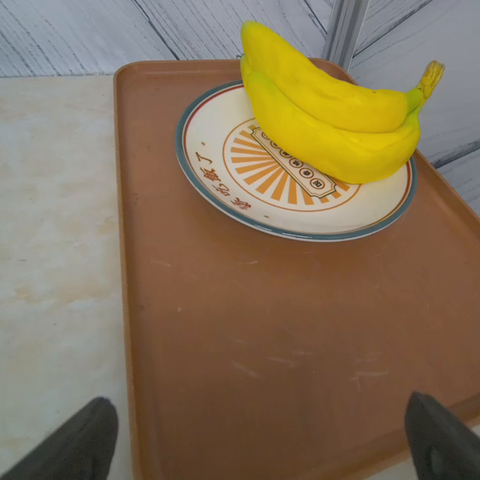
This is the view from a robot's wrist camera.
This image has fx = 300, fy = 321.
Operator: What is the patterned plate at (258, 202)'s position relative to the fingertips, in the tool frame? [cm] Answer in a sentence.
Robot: The displacement from the fingertips to the patterned plate at (258, 202) in the end-effector frame is 1.0cm left, 0.1cm up and 14.0cm forward.
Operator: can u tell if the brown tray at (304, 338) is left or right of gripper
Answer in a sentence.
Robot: From the hand's current position, the brown tray at (304, 338) is to the right.
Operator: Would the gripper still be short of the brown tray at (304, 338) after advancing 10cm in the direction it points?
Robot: No
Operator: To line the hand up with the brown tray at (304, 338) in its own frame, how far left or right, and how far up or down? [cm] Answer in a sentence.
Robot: The in-plane displacement from the gripper axis to the brown tray at (304, 338) amounts to 1.8cm right and 4.6cm down.
